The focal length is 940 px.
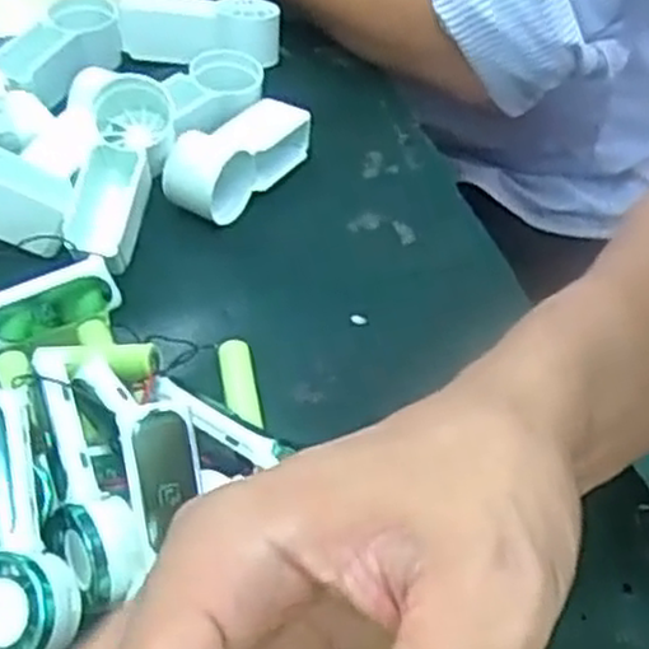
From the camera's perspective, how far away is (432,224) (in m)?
0.494

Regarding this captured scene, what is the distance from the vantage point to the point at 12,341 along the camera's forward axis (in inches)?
15.99

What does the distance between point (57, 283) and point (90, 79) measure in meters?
0.154

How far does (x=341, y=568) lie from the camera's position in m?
0.189

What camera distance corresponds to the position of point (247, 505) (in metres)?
0.189

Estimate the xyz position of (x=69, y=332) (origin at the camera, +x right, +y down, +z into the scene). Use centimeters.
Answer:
(-10.9, 0.4, 41.1)

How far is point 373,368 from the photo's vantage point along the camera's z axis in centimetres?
42.8

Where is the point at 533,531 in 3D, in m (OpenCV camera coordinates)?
(0.042, 0.042, 0.186)

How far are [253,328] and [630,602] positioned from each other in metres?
0.202

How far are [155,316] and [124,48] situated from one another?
22.6 centimetres

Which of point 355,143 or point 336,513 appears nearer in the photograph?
point 336,513

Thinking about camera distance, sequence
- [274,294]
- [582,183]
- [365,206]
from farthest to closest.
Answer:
[582,183] > [365,206] > [274,294]

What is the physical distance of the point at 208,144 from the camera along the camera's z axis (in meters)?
0.485

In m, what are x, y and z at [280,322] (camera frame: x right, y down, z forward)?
(-0.020, -0.001, 0.441)

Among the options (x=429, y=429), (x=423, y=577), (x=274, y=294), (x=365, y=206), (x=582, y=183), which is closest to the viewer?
(x=423, y=577)

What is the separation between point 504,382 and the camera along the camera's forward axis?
22.8cm

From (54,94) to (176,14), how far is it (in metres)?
0.085

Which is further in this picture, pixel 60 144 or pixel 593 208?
pixel 593 208

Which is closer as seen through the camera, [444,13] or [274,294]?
[274,294]

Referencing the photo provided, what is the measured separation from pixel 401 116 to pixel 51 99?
0.200m

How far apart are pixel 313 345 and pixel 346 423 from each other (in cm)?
4.4

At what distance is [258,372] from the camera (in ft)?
1.371

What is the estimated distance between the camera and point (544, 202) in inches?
29.49
